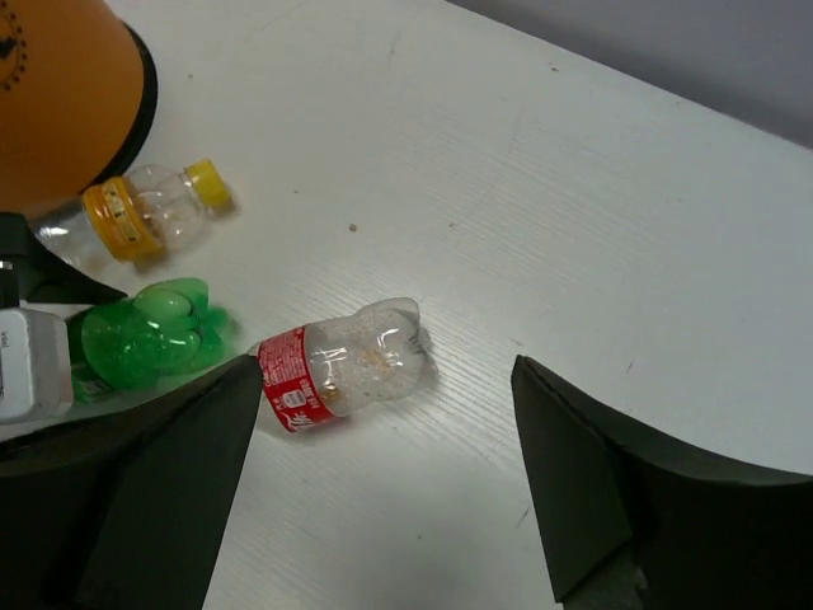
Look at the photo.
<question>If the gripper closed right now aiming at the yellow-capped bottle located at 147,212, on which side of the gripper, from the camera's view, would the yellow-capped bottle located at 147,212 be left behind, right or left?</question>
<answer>left</answer>
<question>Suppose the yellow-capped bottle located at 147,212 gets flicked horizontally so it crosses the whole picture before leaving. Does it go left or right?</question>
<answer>right</answer>
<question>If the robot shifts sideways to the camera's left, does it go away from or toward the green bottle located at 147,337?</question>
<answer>toward</answer>
